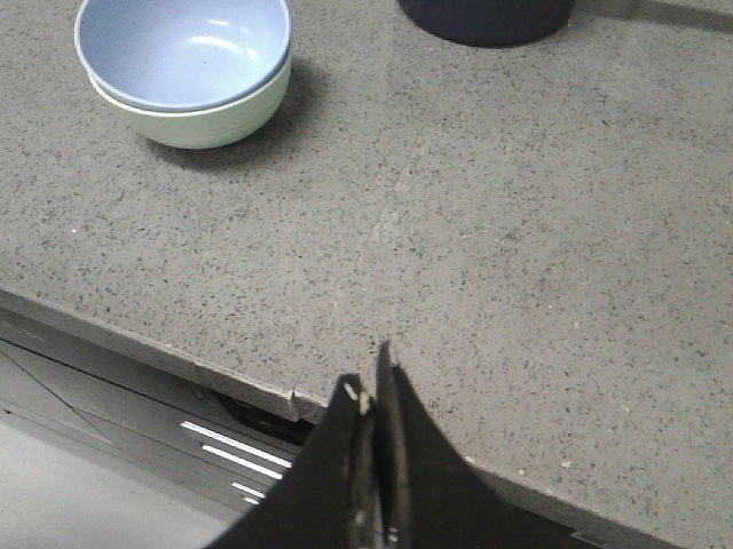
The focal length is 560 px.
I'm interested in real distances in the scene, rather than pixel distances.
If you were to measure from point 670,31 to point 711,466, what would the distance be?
355mm

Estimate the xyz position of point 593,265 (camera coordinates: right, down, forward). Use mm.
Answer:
(132, 2, 333)

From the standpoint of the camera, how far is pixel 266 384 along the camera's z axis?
293 mm

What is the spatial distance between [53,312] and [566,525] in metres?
0.301

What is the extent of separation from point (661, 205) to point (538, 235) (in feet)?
0.276

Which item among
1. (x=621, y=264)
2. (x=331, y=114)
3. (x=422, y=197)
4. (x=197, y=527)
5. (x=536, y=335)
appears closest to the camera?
(x=536, y=335)

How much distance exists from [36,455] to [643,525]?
3.793 feet

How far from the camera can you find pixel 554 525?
0.949 ft

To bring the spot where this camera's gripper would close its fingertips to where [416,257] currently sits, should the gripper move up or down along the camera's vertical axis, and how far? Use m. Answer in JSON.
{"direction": "up", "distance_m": 0.035}

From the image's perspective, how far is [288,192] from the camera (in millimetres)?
369

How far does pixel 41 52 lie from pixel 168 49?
0.127 metres

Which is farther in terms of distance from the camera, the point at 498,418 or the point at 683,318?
the point at 683,318

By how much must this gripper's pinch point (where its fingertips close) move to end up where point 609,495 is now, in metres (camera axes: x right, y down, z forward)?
(0.110, 0.076, 0.144)

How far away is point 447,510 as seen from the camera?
2.68 inches

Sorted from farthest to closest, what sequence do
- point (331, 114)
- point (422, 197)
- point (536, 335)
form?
point (331, 114) → point (422, 197) → point (536, 335)

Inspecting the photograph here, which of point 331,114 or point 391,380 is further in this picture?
point 331,114

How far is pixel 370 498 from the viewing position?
95 mm

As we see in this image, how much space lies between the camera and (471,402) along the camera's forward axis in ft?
0.942

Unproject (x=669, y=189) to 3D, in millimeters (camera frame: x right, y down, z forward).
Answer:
(194, -47, 366)

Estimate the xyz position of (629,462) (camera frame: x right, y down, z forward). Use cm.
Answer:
(12.3, 9.5, 27.0)

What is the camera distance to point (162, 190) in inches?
14.60

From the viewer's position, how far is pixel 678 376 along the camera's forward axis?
0.294 metres

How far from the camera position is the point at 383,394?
0.101 meters

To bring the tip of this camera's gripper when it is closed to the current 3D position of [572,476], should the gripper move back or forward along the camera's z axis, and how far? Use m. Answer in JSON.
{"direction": "forward", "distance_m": 0.149}

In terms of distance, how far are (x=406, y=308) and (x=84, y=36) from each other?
0.259m

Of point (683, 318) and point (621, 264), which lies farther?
point (621, 264)

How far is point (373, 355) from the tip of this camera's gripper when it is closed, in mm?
186
